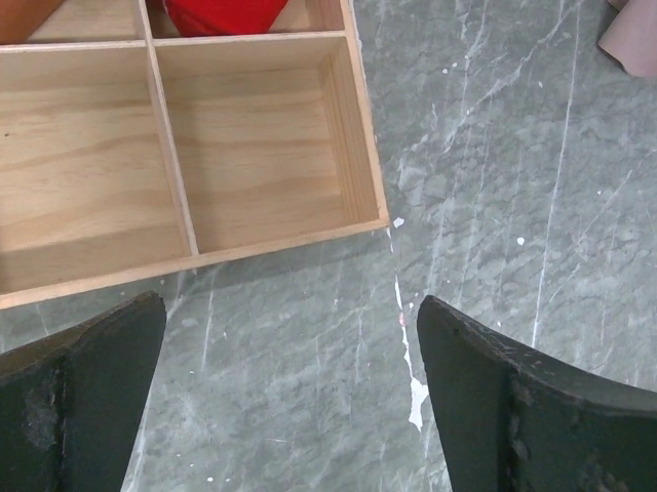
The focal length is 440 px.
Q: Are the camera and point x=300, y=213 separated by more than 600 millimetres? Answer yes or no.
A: no
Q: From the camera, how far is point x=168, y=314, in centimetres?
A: Point x=168, y=314 has a depth from the camera of 26.0 centimetres.
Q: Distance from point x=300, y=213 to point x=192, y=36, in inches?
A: Between point x=192, y=36 and point x=300, y=213, the distance is 4.8 inches.
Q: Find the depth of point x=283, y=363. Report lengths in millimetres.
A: Relative to the camera, point x=283, y=363 sits at a depth of 287 millimetres.
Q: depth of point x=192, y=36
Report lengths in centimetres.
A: The range from the camera to point x=192, y=36 is 24.4 centimetres.
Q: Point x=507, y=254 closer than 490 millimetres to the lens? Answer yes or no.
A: yes
